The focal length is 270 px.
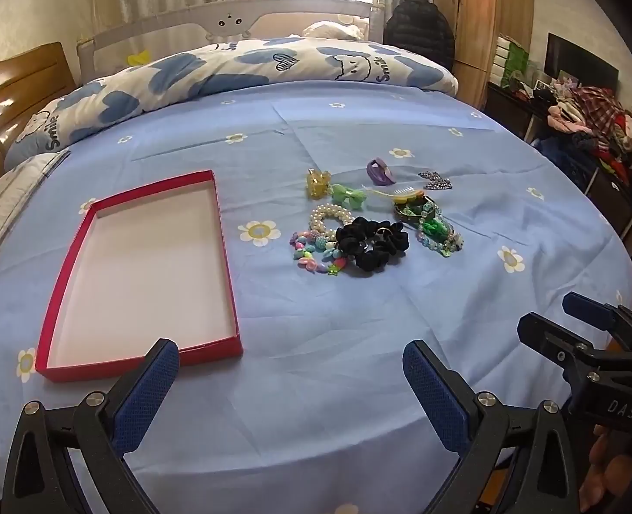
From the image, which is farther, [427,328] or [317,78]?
[317,78]

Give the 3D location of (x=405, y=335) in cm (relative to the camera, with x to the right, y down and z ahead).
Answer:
(7.7, 6.6, 21.4)

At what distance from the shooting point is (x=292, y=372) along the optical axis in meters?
0.193

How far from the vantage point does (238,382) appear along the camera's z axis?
0.602ft

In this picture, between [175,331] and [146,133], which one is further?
[146,133]

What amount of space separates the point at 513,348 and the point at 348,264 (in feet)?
0.654

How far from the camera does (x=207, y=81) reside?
2.317 feet

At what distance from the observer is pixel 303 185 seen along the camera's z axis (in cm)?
38.6

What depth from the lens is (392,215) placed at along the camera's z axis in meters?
0.347

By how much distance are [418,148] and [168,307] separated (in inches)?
21.29

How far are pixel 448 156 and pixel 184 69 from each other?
86.2 cm

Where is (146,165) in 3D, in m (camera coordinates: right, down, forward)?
(-0.327, -0.183, 0.428)

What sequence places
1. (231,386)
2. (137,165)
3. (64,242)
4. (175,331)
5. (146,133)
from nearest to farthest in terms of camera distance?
1. (231,386)
2. (175,331)
3. (64,242)
4. (137,165)
5. (146,133)

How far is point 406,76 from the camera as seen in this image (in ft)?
2.997

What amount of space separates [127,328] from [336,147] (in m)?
0.449

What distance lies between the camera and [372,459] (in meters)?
0.144

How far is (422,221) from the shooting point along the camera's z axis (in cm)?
31.9
